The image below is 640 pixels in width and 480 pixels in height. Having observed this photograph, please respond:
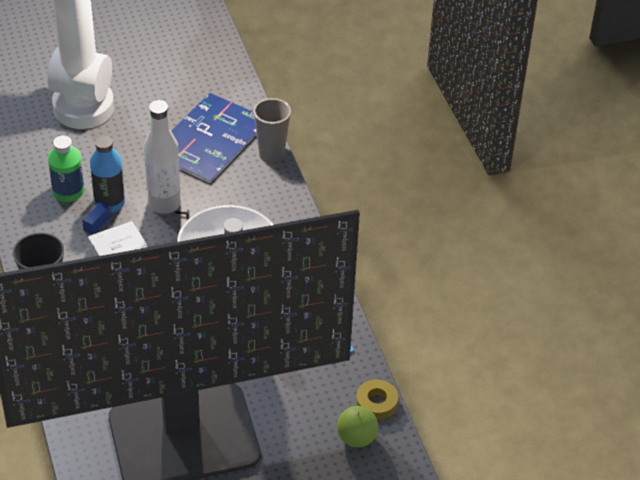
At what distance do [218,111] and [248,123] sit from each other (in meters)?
0.066

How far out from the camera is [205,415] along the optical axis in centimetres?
254.1

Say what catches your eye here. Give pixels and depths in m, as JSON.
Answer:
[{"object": "bottle", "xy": [161, 162], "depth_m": 2.768}]

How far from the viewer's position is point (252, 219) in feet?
9.225

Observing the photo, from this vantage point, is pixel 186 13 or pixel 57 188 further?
pixel 186 13

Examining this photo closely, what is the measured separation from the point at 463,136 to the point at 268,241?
2.172 m

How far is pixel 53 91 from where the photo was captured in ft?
9.796

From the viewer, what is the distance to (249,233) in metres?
2.218

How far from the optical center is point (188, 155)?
295.0 centimetres

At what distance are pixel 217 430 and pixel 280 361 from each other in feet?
0.566

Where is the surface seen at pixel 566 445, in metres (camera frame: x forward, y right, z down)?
(3.639, 0.564, 0.470)

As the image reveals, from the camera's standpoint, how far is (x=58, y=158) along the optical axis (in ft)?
9.217

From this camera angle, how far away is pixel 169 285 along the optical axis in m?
2.250

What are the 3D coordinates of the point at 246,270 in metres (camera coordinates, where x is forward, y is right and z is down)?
(2.272, -0.105, 0.044)

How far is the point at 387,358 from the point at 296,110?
0.904 m

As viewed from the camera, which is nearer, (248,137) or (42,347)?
(42,347)

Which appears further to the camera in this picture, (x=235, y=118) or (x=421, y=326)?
(x=421, y=326)

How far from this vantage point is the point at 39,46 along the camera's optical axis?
3.168m
